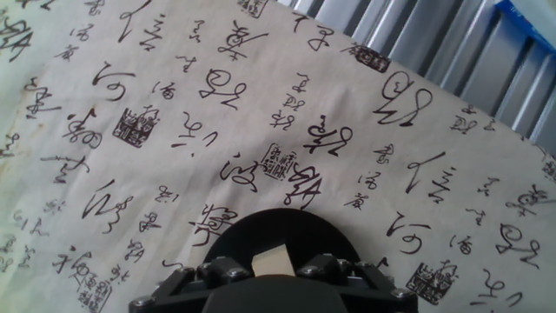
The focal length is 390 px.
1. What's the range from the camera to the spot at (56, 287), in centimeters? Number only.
35.8
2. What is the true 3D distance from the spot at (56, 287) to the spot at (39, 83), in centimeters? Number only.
18.8
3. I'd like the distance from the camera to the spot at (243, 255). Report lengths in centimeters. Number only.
34.2
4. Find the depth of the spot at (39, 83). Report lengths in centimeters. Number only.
36.7
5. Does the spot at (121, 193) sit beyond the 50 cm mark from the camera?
no
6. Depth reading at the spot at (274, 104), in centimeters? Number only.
36.0
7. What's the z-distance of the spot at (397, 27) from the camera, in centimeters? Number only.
38.2
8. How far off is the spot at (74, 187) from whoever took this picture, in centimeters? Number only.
36.2
